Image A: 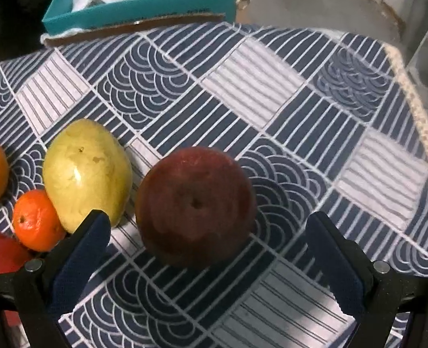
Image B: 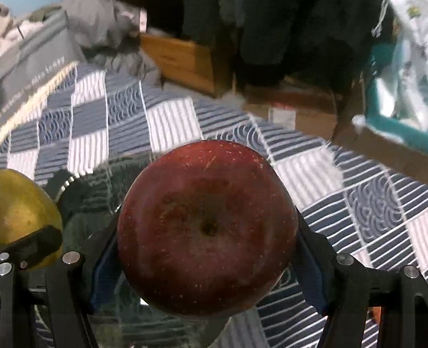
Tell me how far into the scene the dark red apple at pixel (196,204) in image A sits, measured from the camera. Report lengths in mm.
123 millimeters.

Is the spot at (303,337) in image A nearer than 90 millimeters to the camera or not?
No.

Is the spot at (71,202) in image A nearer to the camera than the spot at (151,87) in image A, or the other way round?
The spot at (71,202) in image A.

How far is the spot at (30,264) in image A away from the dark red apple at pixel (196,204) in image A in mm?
81 millimeters.

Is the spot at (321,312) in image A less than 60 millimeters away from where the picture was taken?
No.

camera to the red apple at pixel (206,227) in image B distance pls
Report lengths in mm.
77 millimeters.

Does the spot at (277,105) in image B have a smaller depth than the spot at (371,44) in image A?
No.

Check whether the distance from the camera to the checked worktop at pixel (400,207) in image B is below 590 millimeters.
Yes.

